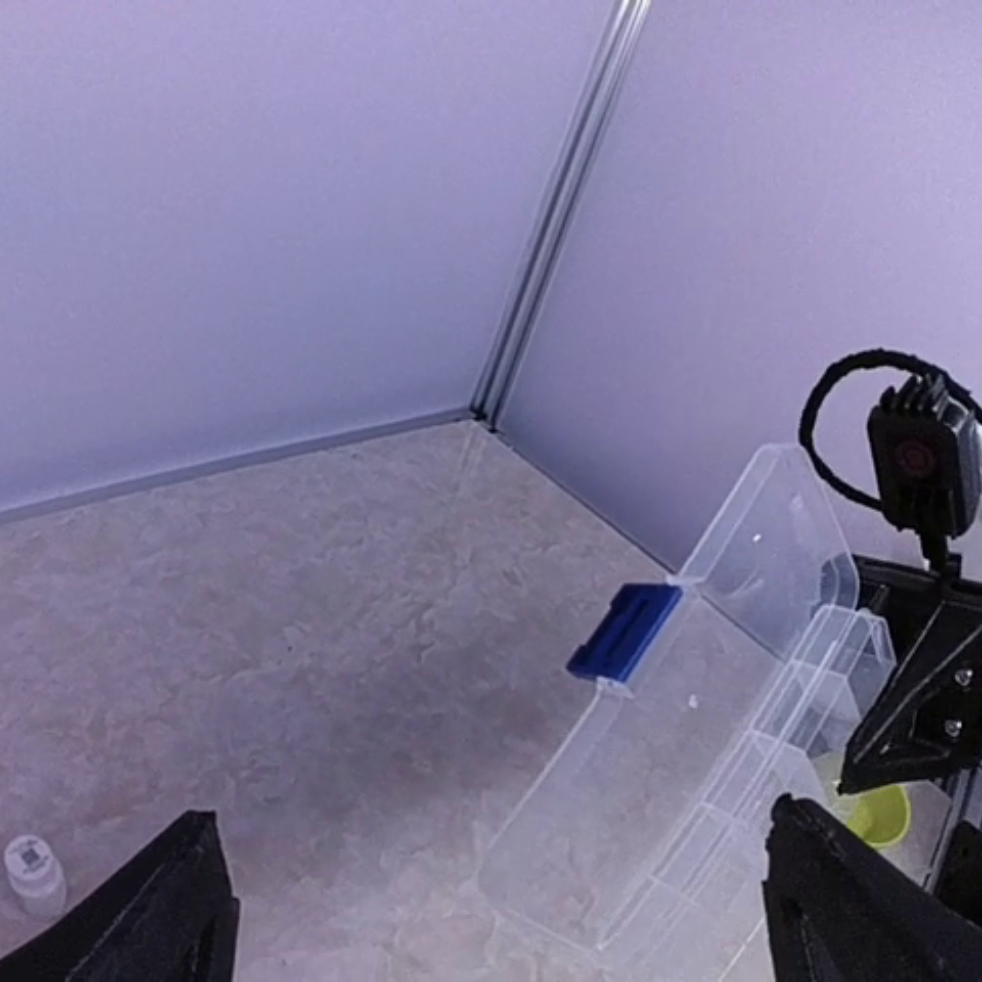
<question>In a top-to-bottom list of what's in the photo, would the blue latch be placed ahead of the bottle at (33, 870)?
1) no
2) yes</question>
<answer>2) yes</answer>
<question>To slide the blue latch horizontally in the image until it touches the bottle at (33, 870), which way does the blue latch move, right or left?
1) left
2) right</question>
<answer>1) left</answer>
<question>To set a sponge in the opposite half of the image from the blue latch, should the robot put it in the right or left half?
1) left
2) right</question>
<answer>1) left</answer>
